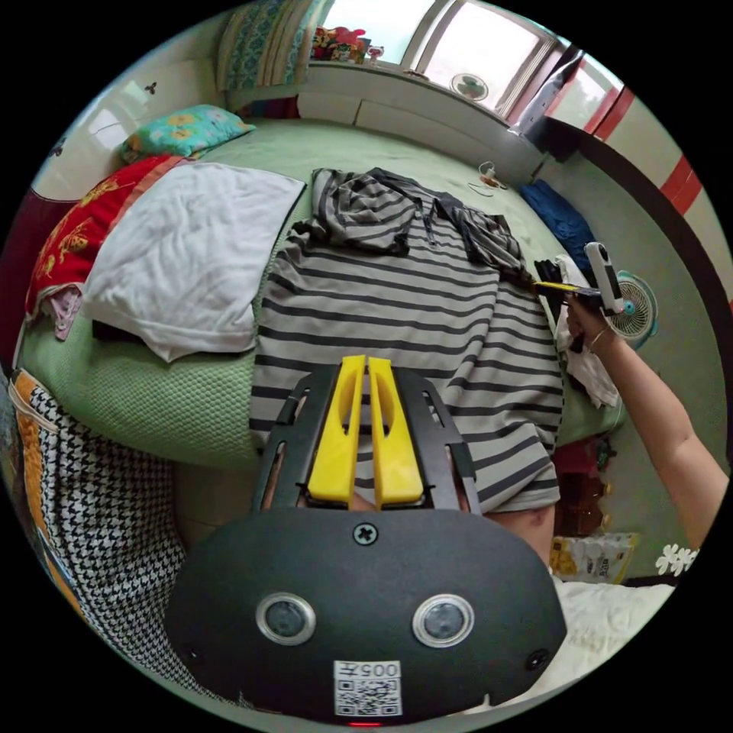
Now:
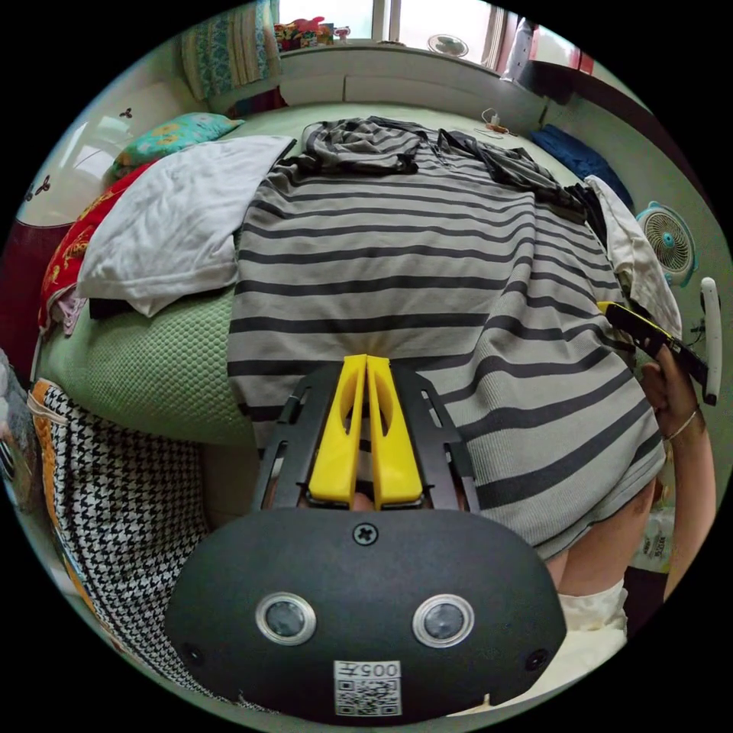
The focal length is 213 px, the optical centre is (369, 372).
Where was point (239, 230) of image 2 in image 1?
[257, 299]
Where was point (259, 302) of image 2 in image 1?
[278, 376]
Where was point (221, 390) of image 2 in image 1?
[240, 437]
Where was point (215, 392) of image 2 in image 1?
[236, 438]
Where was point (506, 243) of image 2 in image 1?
[464, 335]
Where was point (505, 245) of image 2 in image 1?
[462, 337]
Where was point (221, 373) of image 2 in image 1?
[242, 424]
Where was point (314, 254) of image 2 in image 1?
[320, 336]
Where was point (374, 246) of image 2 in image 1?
[365, 337]
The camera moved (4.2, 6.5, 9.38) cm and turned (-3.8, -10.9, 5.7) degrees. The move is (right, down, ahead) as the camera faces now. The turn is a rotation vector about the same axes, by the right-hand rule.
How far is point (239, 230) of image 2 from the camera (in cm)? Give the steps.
Match in image 1: (257, 299)
Lens distortion: too large to triangulate
Depth ≈ 20.8 cm
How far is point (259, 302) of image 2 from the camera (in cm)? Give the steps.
Match in image 1: (278, 376)
Lens distortion: too large to triangulate
Depth ≈ 19.0 cm
